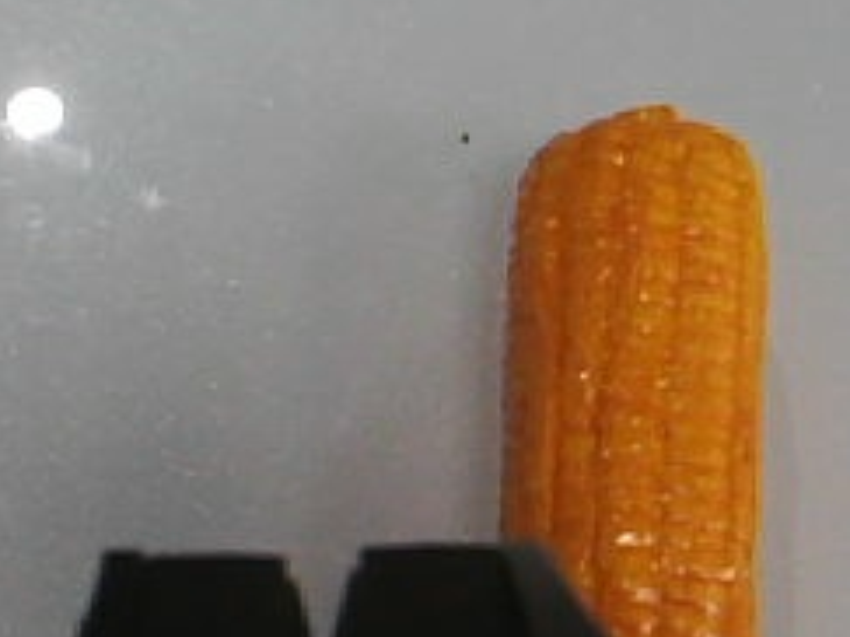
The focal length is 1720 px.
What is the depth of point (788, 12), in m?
0.36
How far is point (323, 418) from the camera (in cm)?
31.6
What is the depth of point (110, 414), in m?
0.32
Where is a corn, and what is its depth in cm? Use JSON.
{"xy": [638, 236], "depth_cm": 28.4}
